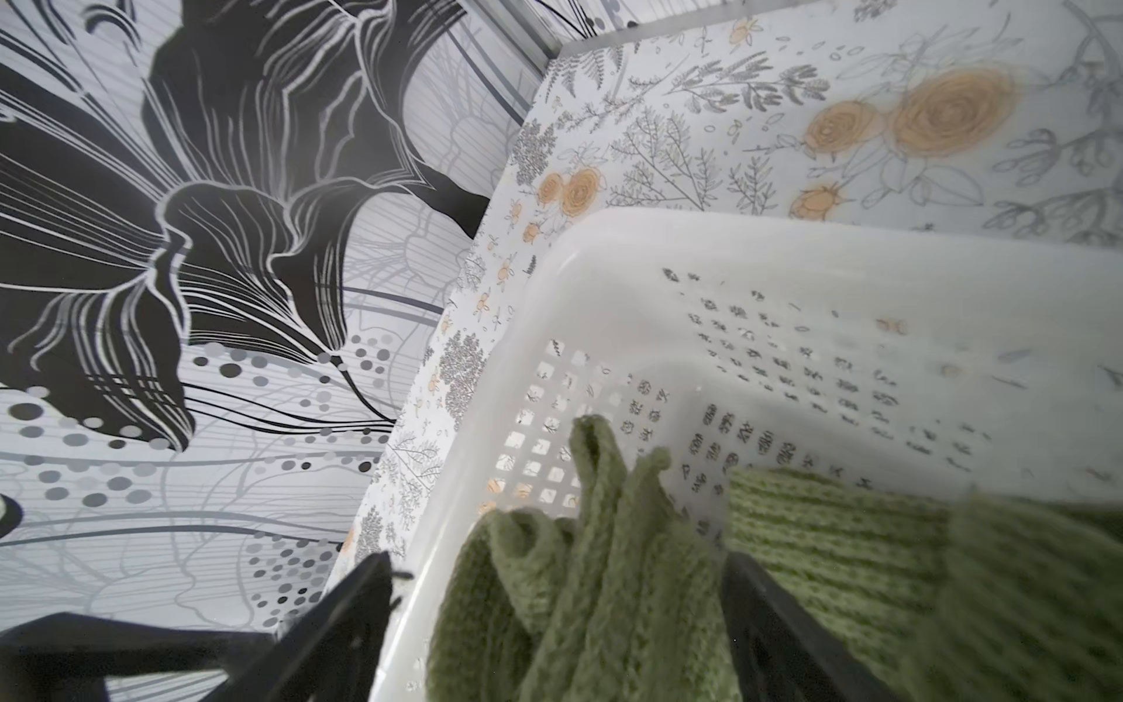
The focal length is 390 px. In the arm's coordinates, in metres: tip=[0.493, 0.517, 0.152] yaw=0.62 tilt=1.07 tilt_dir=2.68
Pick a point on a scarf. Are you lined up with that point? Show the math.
Scarf: pixel (609, 578)
Spot straight below the gripper: (735, 561)
Offset right in the image ≈ -0.012 m
Offset up in the image ≈ -0.003 m
Image right, in the arm's axes = (cos(yaw), sin(yaw)) = (cos(0.62), sin(0.62)) = (0.814, 0.581)
Image up, in the arm's axes = (-sin(yaw), cos(yaw)) = (-0.581, 0.814)
Move = offset right · image right + offset up · image up = -0.012 · (0.814, 0.581) + (-0.003) · (-0.581, 0.814) = (-0.008, -0.009) m
Target = tip + move = (0.493, 0.517) + (-0.008, -0.009) = (0.485, 0.508) m
Distance to move = √((-0.008)² + (-0.009)²) = 0.012 m
Lined up (within 0.02 m)? 0.012 < 0.02, so yes
